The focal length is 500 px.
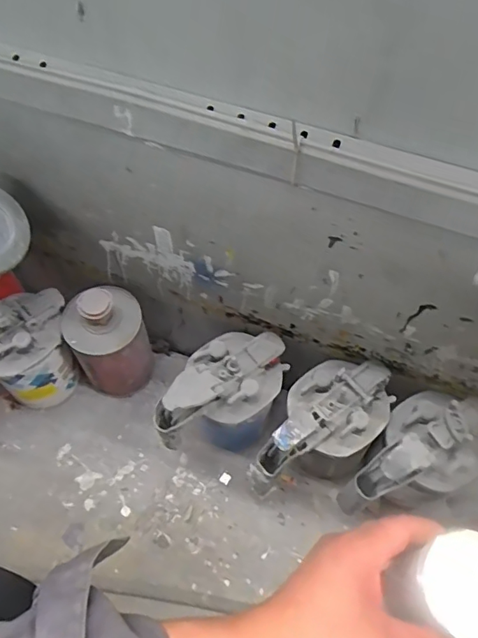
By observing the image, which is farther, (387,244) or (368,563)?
(387,244)

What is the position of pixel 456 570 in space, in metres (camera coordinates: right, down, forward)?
(0.135, 0.157, 0.310)

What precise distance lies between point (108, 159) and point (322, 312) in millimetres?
279

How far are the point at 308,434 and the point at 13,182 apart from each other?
0.434 metres

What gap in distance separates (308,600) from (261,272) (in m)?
0.331

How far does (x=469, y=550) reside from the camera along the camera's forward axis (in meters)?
0.317

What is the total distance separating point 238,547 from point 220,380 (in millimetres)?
232

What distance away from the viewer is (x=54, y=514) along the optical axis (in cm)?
67.2

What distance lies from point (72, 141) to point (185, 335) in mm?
327

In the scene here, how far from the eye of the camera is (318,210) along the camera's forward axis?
0.449 m

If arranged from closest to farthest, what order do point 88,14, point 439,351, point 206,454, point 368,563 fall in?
point 368,563 < point 88,14 < point 439,351 < point 206,454

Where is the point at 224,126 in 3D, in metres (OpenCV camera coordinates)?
(-0.011, -0.144, 0.372)

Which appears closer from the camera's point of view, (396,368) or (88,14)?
(88,14)

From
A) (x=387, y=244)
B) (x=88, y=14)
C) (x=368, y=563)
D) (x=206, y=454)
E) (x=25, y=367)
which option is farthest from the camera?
(x=206, y=454)

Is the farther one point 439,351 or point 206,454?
point 206,454

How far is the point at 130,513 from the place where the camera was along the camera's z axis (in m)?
0.659

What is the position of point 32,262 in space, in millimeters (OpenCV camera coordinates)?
(-296, -81, 713)

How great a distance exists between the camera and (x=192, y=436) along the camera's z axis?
708 mm

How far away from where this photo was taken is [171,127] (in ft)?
1.276

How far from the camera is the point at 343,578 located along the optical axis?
0.985ft

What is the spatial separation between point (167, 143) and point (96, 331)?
0.296 m

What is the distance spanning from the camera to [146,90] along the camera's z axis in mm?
380

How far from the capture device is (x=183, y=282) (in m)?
0.616
